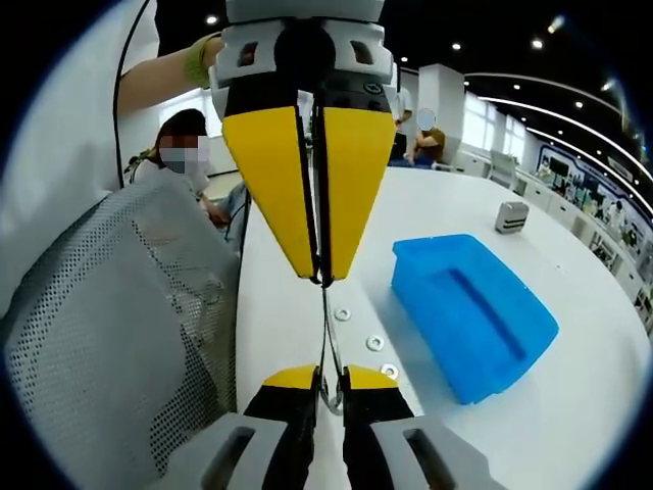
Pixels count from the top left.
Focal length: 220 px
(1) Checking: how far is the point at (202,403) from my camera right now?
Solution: About 13.4 cm.
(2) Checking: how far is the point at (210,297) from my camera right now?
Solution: About 20.4 cm.
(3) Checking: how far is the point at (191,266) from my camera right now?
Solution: About 19.2 cm.
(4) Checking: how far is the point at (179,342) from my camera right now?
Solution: About 14.7 cm.
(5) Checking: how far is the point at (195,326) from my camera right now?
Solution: About 17.1 cm.
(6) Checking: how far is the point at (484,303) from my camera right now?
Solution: About 19.9 cm.
